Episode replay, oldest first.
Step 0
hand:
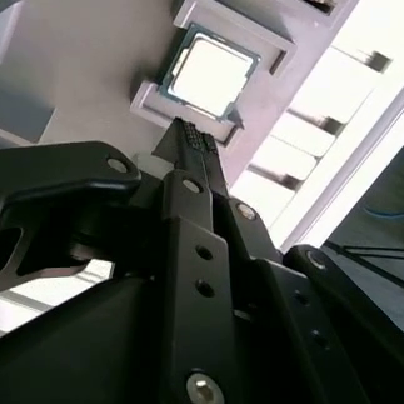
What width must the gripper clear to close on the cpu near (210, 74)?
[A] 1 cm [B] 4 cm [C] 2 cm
[B]

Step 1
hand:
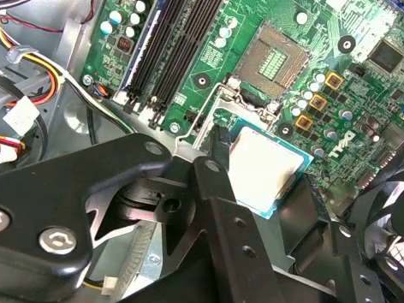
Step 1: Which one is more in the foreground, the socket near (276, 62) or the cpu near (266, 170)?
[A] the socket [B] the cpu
[B]

